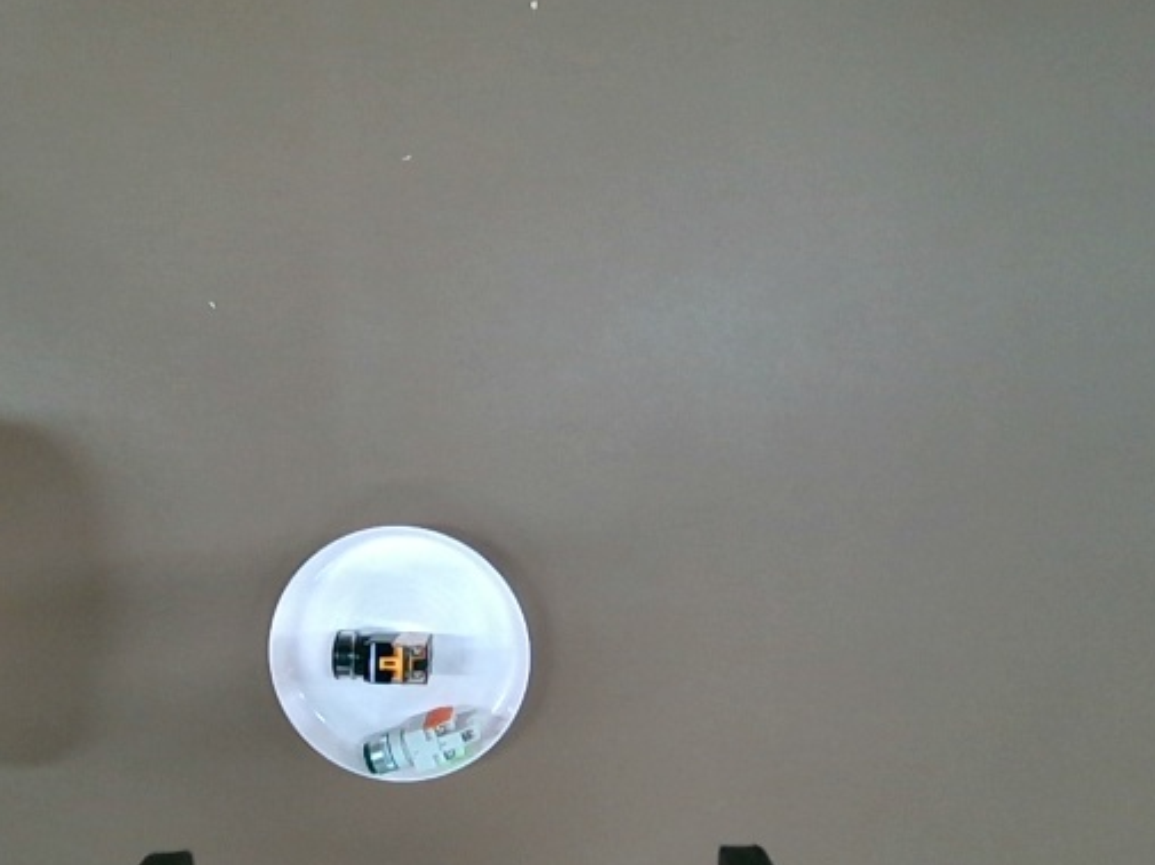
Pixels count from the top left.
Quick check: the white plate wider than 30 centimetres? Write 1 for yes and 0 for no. 0
